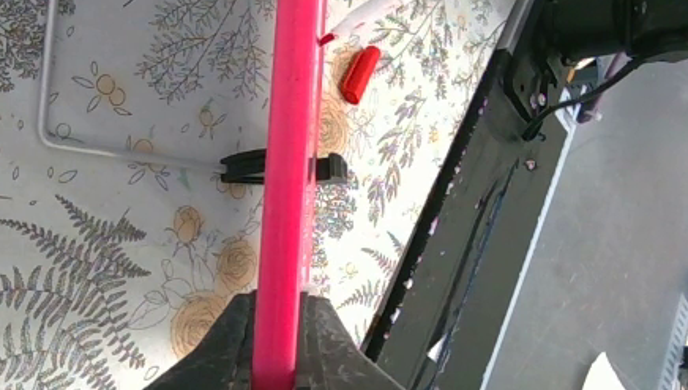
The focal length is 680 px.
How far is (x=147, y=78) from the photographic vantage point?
334 mm

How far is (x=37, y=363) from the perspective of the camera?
0.288 metres

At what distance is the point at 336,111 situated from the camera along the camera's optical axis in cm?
43.0

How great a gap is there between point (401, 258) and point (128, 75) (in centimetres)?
23.0

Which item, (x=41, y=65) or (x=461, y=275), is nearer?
(x=41, y=65)

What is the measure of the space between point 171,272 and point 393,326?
182 mm

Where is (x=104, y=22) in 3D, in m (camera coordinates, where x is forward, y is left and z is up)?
(0.319, 0.114, 0.082)

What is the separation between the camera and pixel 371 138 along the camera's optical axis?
17.90 inches

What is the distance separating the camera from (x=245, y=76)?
1.244 feet

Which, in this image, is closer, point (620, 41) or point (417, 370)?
point (417, 370)

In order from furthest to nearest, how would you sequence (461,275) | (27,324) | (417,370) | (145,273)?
(461,275) > (417,370) > (145,273) > (27,324)

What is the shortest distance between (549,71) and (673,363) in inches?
17.18

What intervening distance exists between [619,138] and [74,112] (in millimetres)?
593

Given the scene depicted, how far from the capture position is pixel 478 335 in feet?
1.761

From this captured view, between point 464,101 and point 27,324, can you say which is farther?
point 464,101

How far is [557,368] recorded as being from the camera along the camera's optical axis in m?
0.629

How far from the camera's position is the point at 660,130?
814mm

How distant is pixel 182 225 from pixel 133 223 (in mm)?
28

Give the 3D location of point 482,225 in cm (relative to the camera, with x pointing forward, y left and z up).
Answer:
(54.2, -10.7, -2.4)

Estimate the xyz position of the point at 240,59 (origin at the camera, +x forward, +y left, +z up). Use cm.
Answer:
(37.7, 5.8, 7.5)

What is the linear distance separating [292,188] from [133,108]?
9.89 inches

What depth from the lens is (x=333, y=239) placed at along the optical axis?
0.426m

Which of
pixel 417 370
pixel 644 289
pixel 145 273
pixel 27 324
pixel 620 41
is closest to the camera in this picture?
pixel 27 324
